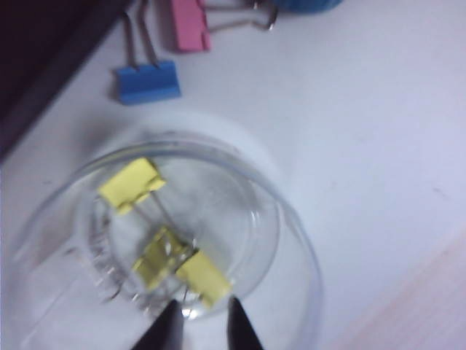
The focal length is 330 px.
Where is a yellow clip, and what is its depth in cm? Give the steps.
Location: (128, 187)
Edge pixels: (108, 202), (155, 167)
Span in pixels = √((155 − 108)² + (202 − 167)²) = 59 px
Real span ≈ 2.6 cm
Distance from the camera = focal length × real span / span in pixels = 330 × 2.6 / 59 = 14.5 cm
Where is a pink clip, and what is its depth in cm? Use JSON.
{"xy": [193, 36], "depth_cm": 14.3}
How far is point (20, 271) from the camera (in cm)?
16.0
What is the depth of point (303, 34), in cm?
15.2
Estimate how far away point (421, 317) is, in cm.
18.8
